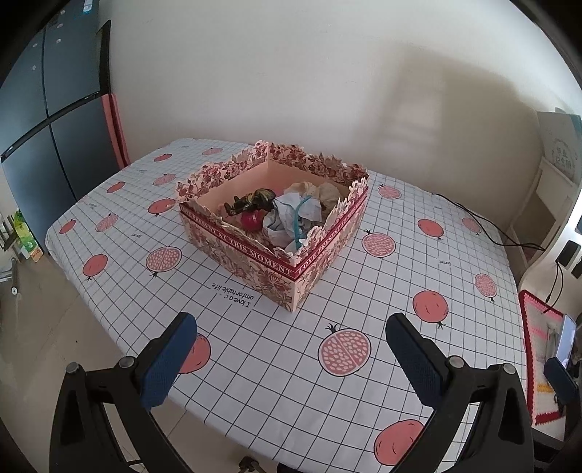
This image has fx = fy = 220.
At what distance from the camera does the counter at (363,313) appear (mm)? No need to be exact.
Approximately 304 mm.
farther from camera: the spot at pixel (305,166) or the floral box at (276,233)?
The spot at pixel (305,166).
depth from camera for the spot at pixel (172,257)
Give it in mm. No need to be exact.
Approximately 358 mm.
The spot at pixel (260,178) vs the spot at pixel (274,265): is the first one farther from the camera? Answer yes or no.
Yes.
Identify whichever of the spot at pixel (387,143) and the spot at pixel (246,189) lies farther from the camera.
The spot at pixel (387,143).
